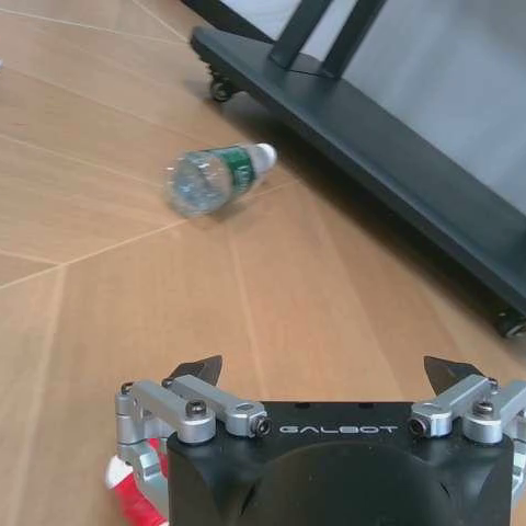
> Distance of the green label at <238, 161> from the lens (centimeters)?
approx. 42.9 cm
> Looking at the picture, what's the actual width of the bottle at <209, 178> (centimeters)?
approx. 5.3 cm
